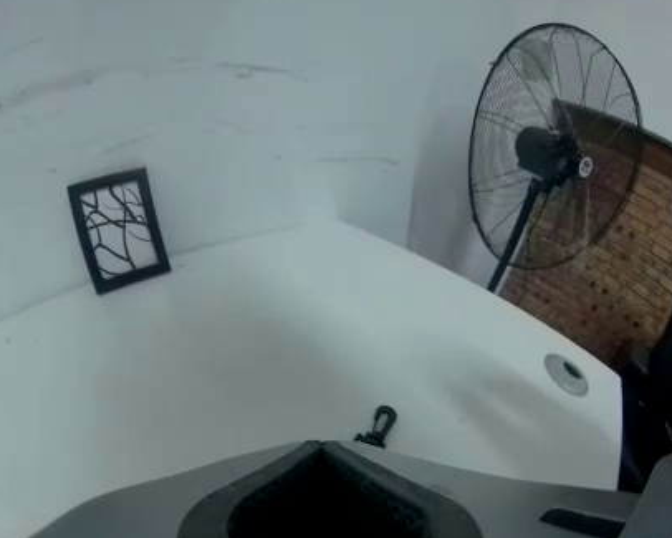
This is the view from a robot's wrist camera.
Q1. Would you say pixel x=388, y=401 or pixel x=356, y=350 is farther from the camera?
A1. pixel x=356, y=350

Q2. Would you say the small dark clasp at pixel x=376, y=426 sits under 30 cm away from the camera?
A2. yes

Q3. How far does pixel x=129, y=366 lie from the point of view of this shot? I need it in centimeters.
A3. 17.8 cm

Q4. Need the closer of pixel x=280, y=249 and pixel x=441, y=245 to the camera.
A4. pixel x=280, y=249

